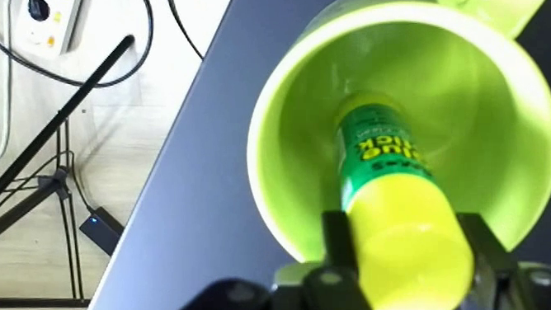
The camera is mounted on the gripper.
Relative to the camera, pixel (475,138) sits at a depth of 0.223 m.
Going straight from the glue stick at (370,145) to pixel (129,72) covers 0.924 m.
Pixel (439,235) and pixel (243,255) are 0.161 m apart.
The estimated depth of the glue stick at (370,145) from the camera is 0.194 m.
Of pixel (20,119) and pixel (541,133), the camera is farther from pixel (20,119).
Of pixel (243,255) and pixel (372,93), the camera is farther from pixel (243,255).
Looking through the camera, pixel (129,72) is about 1.063 m away.
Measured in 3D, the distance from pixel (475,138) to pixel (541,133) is 0.062 m.
